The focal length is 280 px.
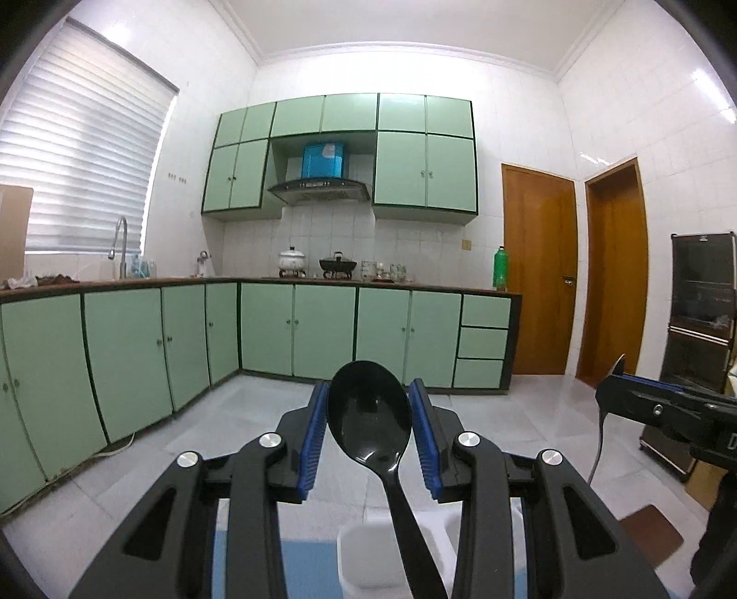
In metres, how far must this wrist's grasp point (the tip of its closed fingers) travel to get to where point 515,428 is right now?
1.72

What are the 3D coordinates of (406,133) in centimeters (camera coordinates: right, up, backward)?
(29.7, 139.0, -186.9)

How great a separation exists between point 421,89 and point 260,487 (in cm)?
321.2

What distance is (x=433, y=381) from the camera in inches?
78.18

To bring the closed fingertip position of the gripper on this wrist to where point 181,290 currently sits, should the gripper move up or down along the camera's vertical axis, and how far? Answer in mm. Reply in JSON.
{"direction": "up", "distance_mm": 160}

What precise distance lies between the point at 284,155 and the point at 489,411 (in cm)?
276.7

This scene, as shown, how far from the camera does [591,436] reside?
1.19 m

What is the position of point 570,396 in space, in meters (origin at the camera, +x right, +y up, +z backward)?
(1.676, -0.695, -1.827)

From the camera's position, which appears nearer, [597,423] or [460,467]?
[460,467]

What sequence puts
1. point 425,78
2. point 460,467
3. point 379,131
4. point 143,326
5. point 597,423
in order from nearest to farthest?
point 460,467 < point 143,326 < point 597,423 < point 379,131 < point 425,78

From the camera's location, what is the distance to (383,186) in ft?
6.37

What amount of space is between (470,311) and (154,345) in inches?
77.55

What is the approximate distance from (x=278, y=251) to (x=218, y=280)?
0.87m

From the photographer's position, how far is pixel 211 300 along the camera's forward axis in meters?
1.70

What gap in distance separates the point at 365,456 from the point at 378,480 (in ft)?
3.72

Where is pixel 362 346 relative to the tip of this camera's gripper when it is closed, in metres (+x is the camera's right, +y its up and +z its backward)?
(-0.040, -0.208, -1.876)

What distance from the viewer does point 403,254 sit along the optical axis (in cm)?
243.6

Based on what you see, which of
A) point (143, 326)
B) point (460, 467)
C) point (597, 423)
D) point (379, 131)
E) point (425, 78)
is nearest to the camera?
point (460, 467)

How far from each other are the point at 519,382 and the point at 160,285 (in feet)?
9.05

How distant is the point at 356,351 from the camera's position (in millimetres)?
2015

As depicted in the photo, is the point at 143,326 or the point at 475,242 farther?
the point at 475,242

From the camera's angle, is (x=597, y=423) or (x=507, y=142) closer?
(x=597, y=423)

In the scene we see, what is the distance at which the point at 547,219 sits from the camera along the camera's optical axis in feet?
7.39

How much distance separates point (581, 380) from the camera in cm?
216.7

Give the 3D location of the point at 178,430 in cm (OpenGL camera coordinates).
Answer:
(-101.1, -62.8, -115.8)

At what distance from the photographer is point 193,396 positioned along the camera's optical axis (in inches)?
57.41

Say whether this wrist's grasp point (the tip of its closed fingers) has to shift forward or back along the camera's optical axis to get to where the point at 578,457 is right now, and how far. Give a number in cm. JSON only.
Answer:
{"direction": "forward", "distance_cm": 90.4}
